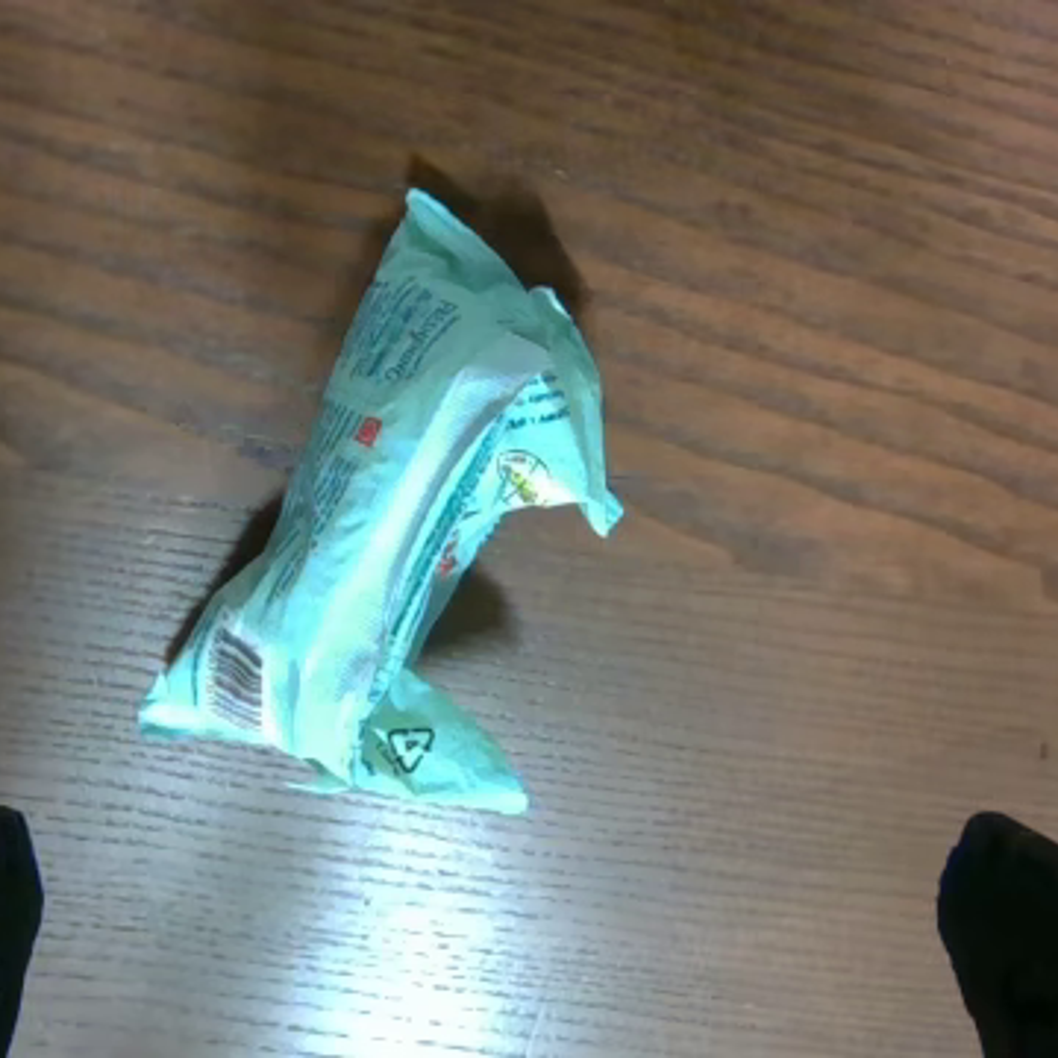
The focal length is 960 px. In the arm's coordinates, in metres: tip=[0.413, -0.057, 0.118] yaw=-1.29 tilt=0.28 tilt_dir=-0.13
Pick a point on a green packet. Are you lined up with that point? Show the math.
Green packet: at (404, 515)
Spot straight below the gripper: (427, 628)
Error right in the image ≈ -0.004 m
Error up in the image ≈ 0.021 m
Image right, in the arm's axes = (cos(yaw), sin(yaw)) = (cos(-1.29), sin(-1.29)) = (0.277, -0.961)
Image up, in the arm's axes = (-sin(yaw), cos(yaw)) = (0.961, 0.277)
Move = error right × image right + error up × image up = -0.004 × (0.277, -0.961) + 0.021 × (0.961, 0.277) = (0.019, 0.010) m
Target = tip + move = (0.413, -0.057) + (0.019, 0.010) = (0.432, -0.047) m
Length of the move = √(0.019² + 0.010²) = 0.021 m
Lined up (within 0.02 m)? 0.021 ≥ 0.02, so no
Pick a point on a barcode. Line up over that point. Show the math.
Barcode: at (236, 677)
Spot straight below the gripper: (427, 628)
Error right in the image ≈ -0.036 m
Error up in the image ≈ -0.013 m
Image right, in the arm's axes = (cos(yaw), sin(yaw)) = (cos(-1.29), sin(-1.29)) = (0.277, -0.961)
Image up, in the arm's axes = (-sin(yaw), cos(yaw)) = (0.961, 0.277)
Move = error right × image right + error up × image up = -0.036 × (0.277, -0.961) + (-0.013) × (0.961, 0.277) = (-0.022, 0.031) m
Target = tip + move = (0.413, -0.057) + (-0.022, 0.031) = (0.391, -0.026) m
Length of the move = √((-0.022)² + 0.031²) = 0.038 m
Lined up to begin with (within 0.02 m)? 0.038 ≥ 0.02, so no
